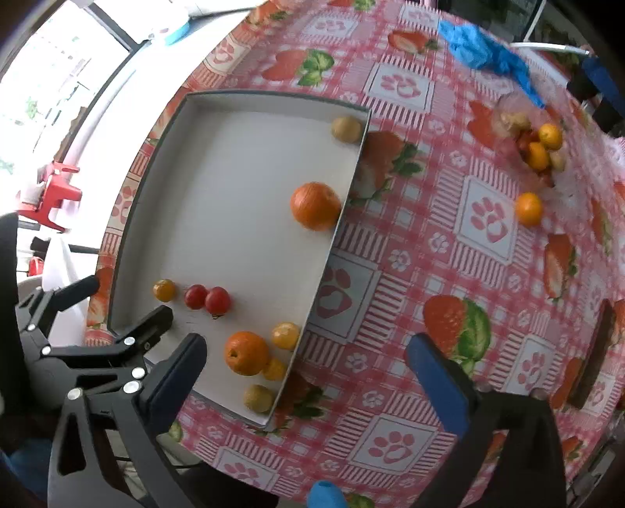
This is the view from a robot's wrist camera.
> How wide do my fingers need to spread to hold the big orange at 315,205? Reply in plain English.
Edge to edge, the big orange at 315,205 spans 4 cm.
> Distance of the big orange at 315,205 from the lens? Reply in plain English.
Measured from the camera, the big orange at 315,205 is 18 cm away.
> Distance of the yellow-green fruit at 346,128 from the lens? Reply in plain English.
The camera is separated from the yellow-green fruit at 346,128 by 19 cm.
